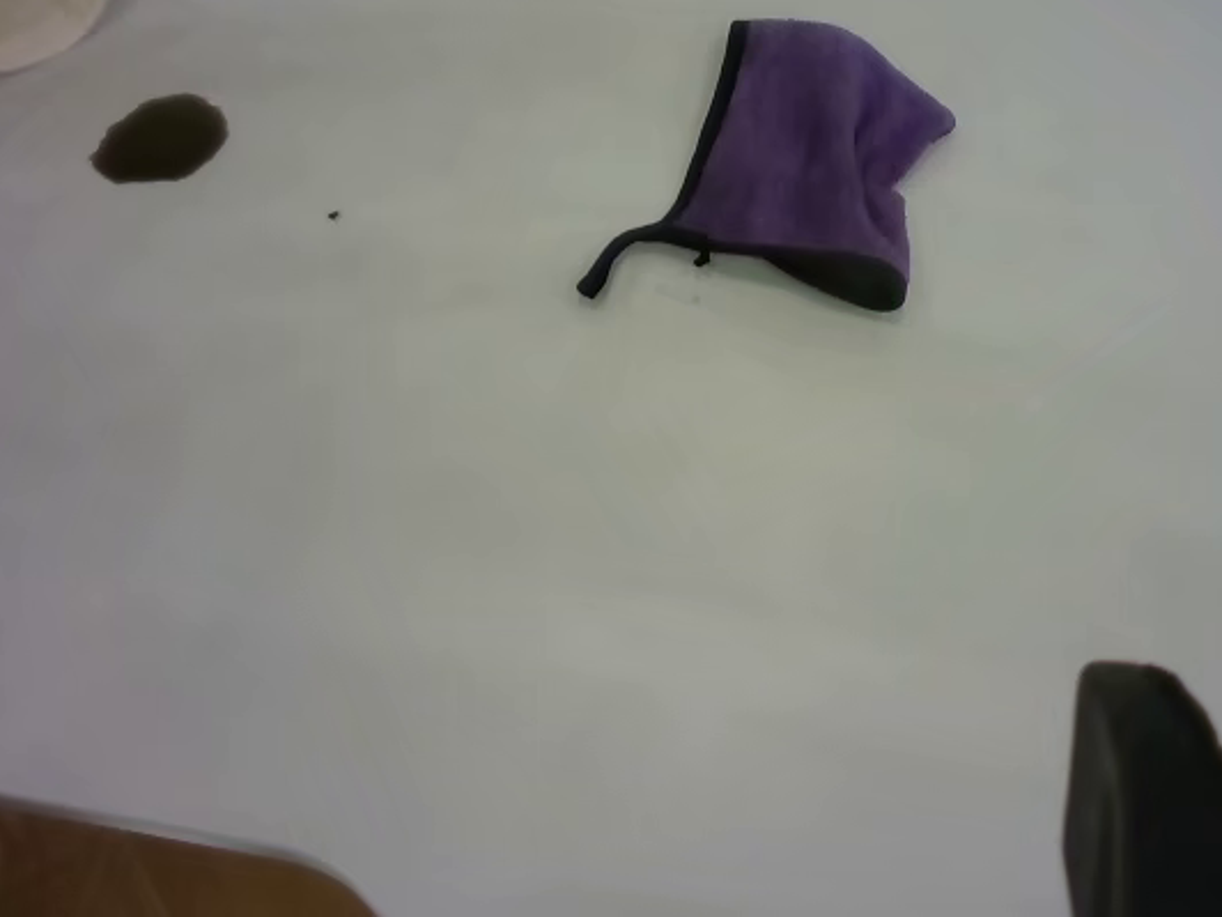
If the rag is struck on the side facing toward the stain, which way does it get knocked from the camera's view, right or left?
Right.
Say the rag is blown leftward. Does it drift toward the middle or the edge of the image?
The middle.
